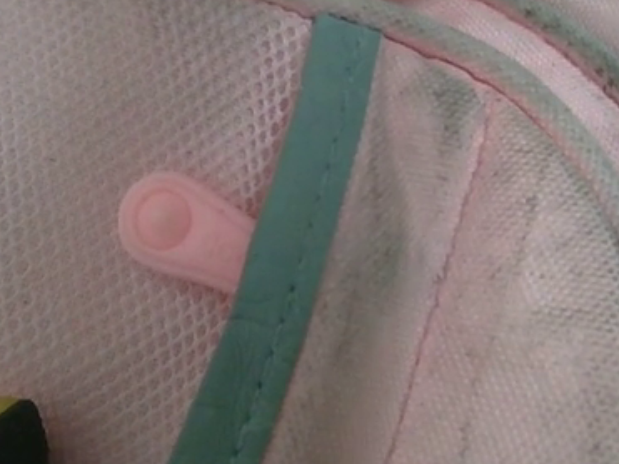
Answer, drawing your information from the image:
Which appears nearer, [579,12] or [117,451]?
[117,451]

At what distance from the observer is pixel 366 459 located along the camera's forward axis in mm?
86

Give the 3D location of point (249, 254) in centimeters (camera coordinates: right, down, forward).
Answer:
(-0.8, 0.3, 8.6)

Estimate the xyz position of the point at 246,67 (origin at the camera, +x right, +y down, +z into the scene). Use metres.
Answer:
(-0.009, -0.023, 0.091)

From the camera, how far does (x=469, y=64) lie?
0.089 m

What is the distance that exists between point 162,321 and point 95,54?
1.56 inches

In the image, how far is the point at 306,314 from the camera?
85mm

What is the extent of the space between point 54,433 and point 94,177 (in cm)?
3.5

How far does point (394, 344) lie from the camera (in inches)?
3.45

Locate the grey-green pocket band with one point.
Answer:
(281,287)

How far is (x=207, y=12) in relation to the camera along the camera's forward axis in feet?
0.304

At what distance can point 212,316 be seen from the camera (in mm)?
88

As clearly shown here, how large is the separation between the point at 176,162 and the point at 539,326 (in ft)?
0.172

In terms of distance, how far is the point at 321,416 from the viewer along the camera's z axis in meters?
0.085

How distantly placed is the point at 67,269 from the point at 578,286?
0.219 ft

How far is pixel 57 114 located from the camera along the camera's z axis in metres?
0.092
